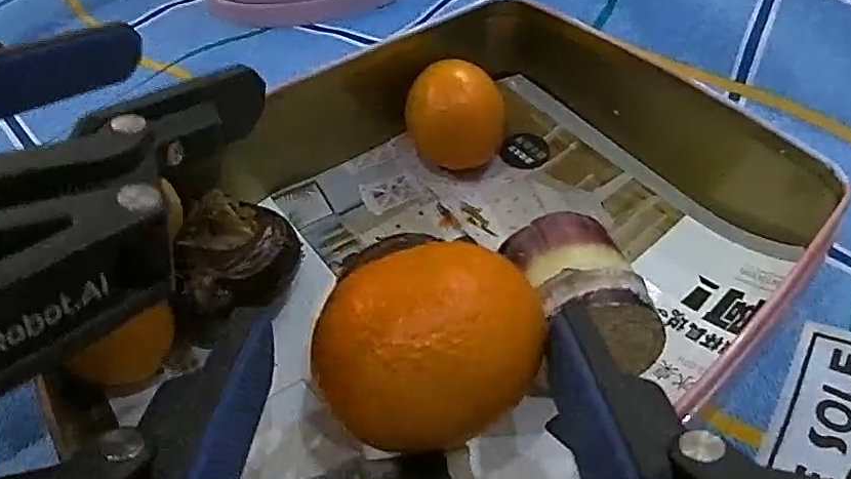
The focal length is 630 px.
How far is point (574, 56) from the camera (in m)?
0.226
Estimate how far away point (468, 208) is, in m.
0.213
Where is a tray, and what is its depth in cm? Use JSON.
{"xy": [703, 187], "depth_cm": 20.0}
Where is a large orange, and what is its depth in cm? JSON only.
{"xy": [430, 340], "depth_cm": 10.5}
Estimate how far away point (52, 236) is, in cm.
8.1
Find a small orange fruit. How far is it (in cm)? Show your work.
Location: (452, 108)
Edges: (455, 60), (455, 170)
Apparent size = 170 - 60 = 110 px
Real size ≈ 3.8 cm
Distance from the camera = focal length * real size / apparent size = 630 * 3.8 / 110 = 21.8 cm
